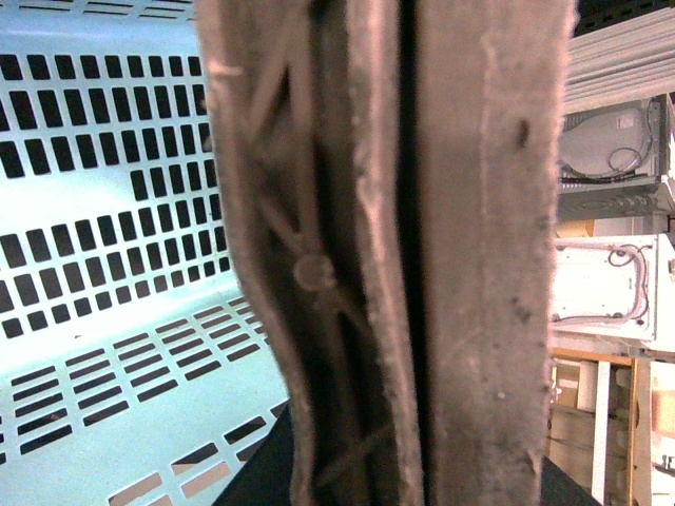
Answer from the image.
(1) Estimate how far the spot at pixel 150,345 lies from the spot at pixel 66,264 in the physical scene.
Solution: 7.5 cm
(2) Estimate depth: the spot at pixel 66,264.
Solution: 26.8 cm
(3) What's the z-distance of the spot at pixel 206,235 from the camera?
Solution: 32.5 cm
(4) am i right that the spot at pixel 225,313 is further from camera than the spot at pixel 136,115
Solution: yes
